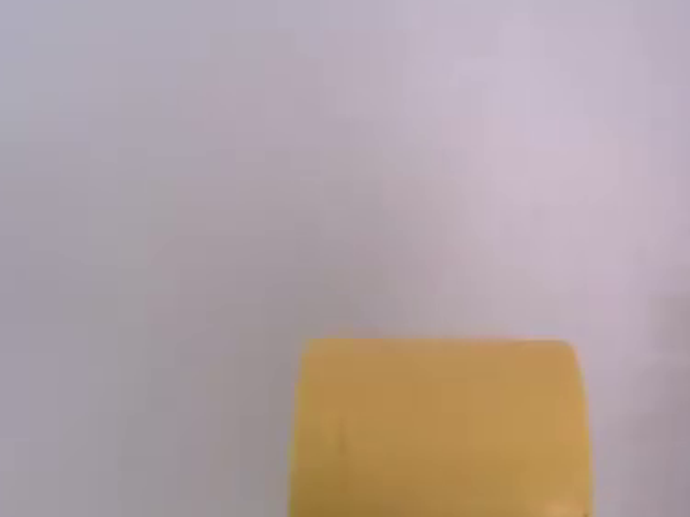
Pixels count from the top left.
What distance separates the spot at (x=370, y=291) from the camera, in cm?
19.8 centimetres.

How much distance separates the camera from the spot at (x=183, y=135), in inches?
7.9 inches.

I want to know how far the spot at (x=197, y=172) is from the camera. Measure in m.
0.200 metres.

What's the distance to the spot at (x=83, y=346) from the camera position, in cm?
20.7 centimetres.

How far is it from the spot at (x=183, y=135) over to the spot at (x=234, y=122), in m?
0.014 metres.

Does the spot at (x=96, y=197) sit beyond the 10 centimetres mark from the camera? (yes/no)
Yes.

